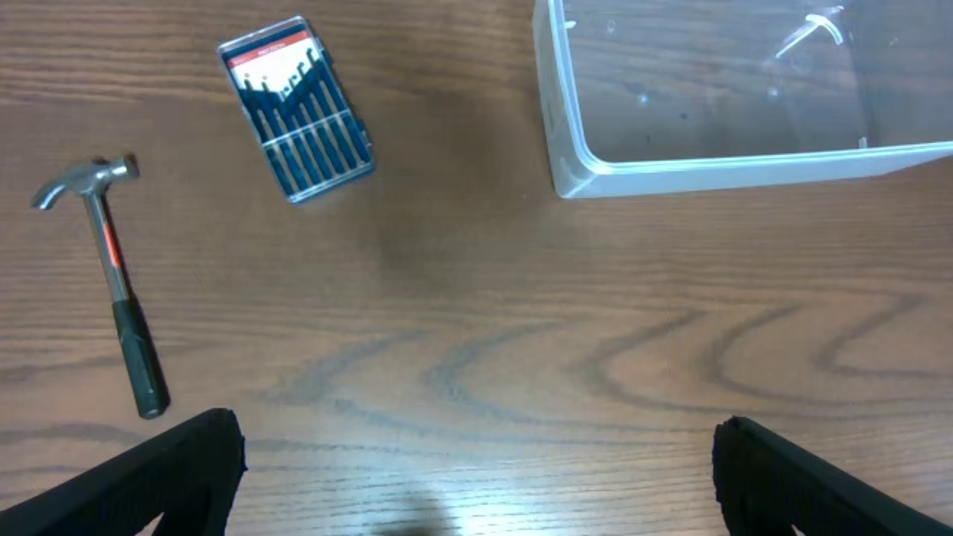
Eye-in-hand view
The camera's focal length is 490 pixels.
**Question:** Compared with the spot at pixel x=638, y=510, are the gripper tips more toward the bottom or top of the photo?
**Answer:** top

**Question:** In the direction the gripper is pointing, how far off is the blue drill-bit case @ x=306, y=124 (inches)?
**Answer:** 11.7 in

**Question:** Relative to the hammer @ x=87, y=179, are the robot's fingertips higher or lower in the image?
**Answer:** lower

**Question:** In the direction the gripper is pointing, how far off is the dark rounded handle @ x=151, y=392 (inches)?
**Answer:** 7.0 in

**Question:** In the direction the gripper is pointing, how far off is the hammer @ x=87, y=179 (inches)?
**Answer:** 10.2 in

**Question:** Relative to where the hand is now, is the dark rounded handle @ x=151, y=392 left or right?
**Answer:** left

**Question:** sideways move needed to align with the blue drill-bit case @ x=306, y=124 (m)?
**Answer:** 0.129 m left

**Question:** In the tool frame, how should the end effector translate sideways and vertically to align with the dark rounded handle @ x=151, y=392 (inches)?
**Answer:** 8.6 in left, then 5.6 in down

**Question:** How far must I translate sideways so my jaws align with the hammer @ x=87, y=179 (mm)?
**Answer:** 277 mm left

